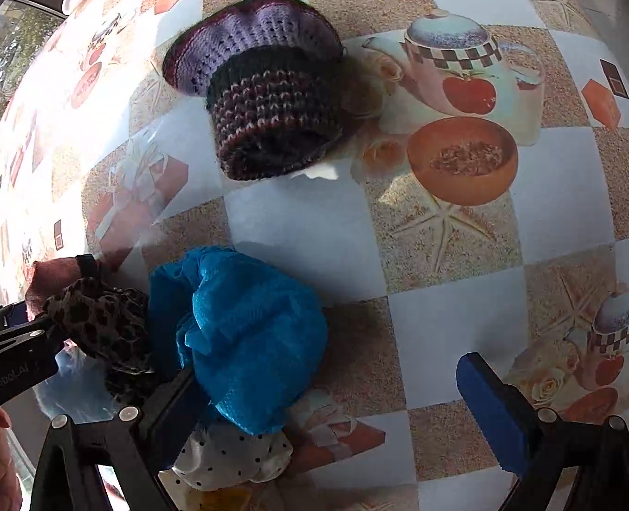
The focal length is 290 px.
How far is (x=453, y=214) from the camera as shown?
11.1 cm

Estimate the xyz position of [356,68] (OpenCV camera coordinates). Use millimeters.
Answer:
(18, -88, 113)

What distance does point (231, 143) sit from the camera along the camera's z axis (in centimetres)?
7.8

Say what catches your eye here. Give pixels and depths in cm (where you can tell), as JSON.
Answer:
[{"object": "white polka-dot cloth", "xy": [231, 460], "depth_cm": 10.7}, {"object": "blue mesh cloth", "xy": [245, 330]}]

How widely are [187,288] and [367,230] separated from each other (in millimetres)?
84

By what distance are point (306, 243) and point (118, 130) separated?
15.8 centimetres

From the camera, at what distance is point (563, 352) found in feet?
0.329

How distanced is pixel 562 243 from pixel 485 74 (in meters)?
0.089

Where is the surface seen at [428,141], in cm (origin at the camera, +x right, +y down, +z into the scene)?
(4.8, -5.0, 11.0)

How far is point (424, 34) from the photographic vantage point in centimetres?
10.2

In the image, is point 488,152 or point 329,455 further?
point 329,455

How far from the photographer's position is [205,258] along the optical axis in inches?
4.35

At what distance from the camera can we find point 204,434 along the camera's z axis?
10.5 cm

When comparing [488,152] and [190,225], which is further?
[190,225]

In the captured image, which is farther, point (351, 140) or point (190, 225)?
point (190, 225)

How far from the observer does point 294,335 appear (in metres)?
0.095

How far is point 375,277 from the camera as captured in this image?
121 mm

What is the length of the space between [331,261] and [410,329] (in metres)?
0.047
